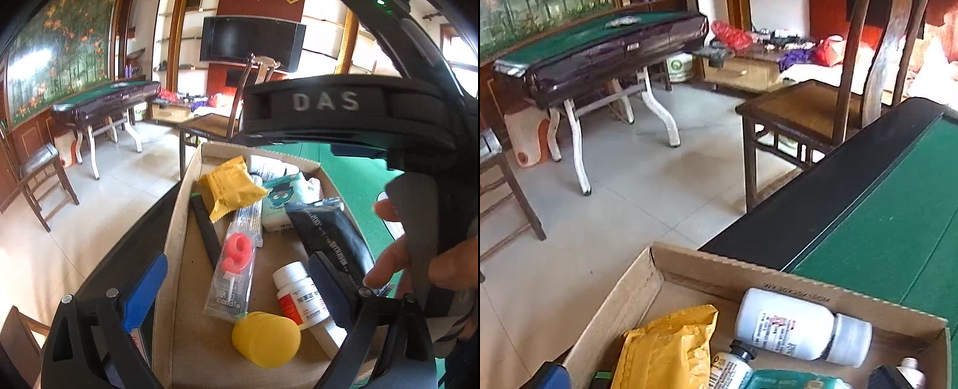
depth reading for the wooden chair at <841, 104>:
0.87 meters
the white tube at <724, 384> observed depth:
0.16 meters
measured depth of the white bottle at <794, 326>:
0.18 meters
